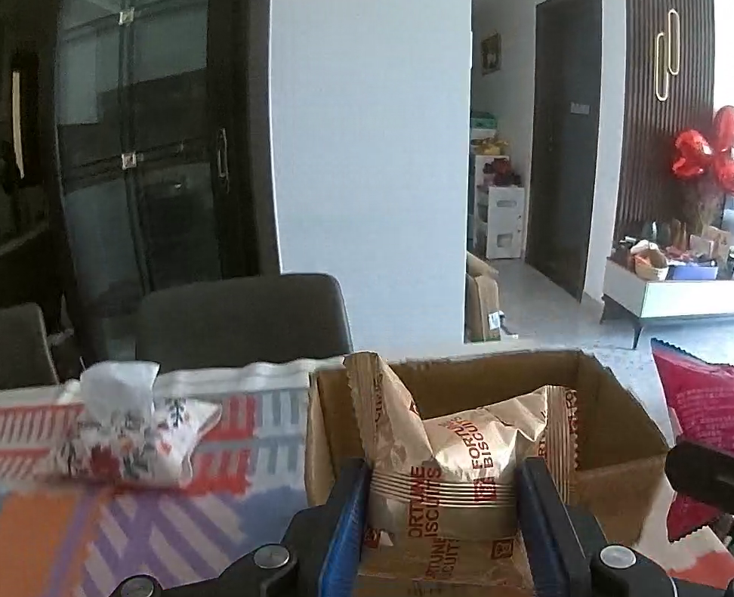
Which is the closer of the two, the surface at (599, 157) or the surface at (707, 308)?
surface at (707, 308)
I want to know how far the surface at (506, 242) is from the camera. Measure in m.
3.59
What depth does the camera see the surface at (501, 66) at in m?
3.67
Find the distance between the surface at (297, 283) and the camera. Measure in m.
0.75
